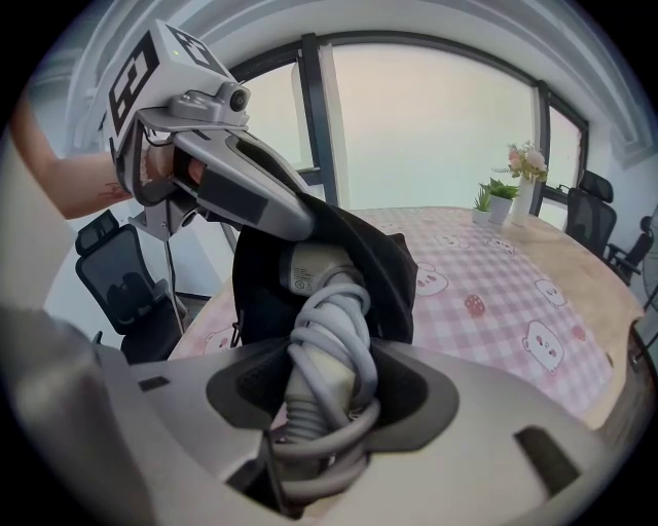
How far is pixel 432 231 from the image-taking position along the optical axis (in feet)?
1.282

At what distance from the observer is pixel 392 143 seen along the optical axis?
76.2 centimetres

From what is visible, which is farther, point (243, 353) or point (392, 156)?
point (392, 156)

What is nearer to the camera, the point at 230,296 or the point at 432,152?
the point at 230,296

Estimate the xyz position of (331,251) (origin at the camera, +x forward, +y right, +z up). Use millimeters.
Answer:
(115, -1, 10)

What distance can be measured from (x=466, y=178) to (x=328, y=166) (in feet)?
3.038

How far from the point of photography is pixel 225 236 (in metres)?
1.173

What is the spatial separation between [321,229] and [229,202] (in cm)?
5.8

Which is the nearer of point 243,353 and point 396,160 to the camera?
point 243,353

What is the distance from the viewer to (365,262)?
112 millimetres

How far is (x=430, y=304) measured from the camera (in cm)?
20.1

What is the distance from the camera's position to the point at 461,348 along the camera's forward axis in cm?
13.9

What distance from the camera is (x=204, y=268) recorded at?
1.071 meters

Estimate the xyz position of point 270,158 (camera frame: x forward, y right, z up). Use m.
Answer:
(0.106, -0.050, 0.085)

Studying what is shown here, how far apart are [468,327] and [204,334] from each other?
38.9cm

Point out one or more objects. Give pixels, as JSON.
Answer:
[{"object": "grey cord-wrapped hair dryer", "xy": [326, 318]}]

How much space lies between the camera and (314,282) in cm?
11.5

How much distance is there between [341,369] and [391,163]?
42.34 inches
